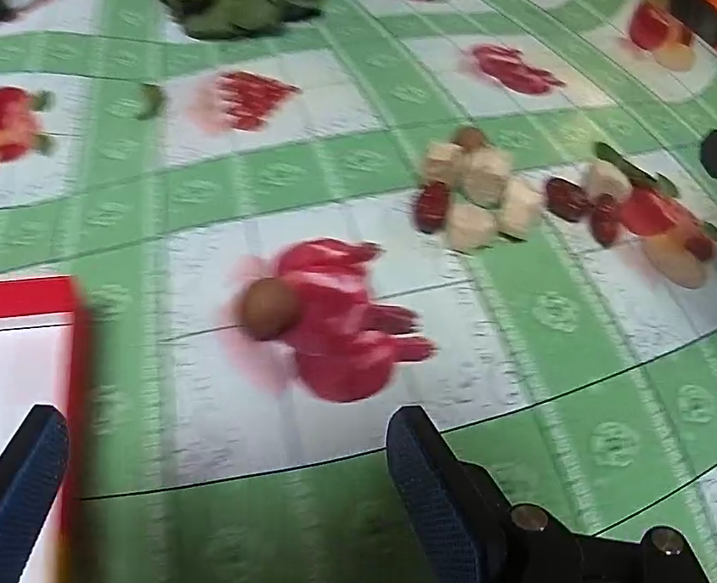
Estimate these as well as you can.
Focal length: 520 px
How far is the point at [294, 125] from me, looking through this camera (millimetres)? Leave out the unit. 312
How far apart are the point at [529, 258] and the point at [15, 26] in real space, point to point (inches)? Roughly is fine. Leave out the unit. 17
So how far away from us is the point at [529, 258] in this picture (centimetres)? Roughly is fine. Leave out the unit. 24
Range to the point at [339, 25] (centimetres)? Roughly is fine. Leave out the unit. 43
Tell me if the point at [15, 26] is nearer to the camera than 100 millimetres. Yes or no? no
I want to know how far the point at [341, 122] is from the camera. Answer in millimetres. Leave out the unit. 313
